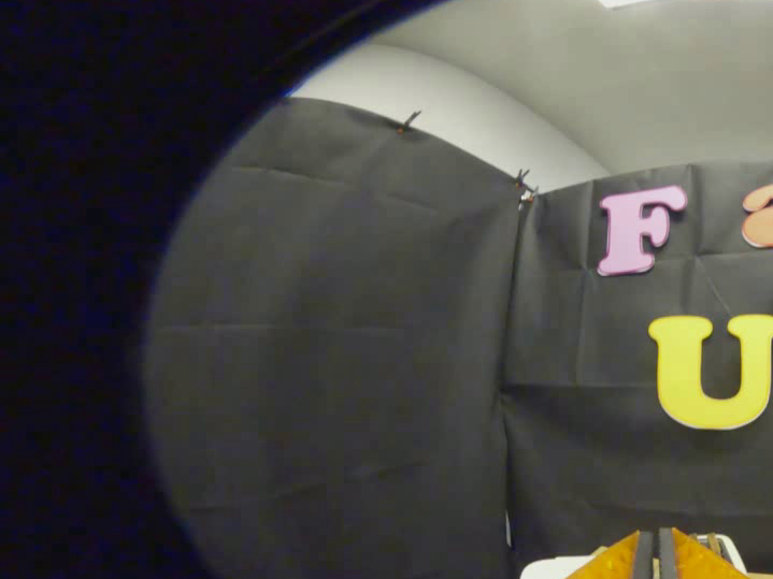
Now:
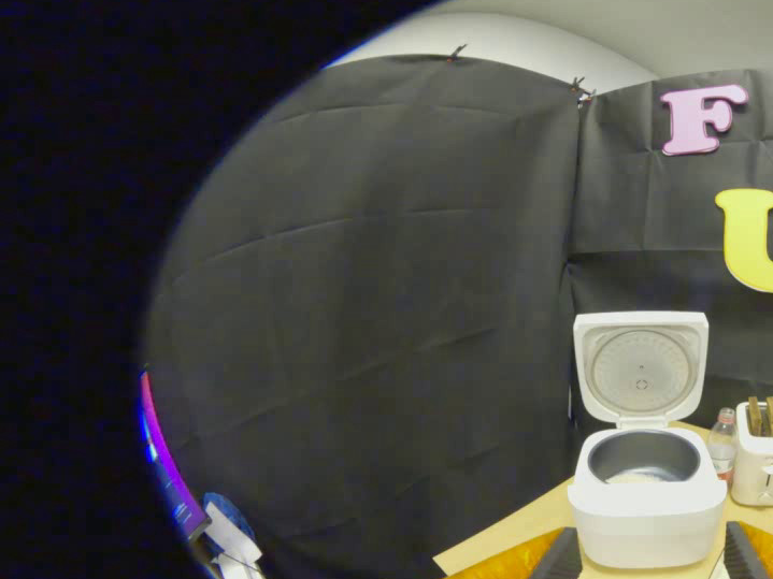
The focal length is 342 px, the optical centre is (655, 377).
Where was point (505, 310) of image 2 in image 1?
[437, 439]
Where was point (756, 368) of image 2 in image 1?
[695, 501]
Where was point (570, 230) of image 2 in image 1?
[503, 356]
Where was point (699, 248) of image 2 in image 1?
[632, 384]
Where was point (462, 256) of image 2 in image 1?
[393, 380]
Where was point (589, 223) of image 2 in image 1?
[522, 351]
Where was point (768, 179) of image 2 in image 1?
[702, 304]
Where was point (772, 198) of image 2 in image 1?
[706, 325]
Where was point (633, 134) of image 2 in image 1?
[570, 247]
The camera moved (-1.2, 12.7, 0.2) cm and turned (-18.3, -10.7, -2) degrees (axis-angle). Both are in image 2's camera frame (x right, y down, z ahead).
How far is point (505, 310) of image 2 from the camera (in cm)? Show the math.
Match in image 1: (437, 439)
Lens distortion: too large to triangulate
Estimated depth: about 96.1 cm
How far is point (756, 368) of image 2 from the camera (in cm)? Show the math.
Match in image 1: (695, 501)
Lens distortion: too large to triangulate
Estimated depth: about 94.8 cm
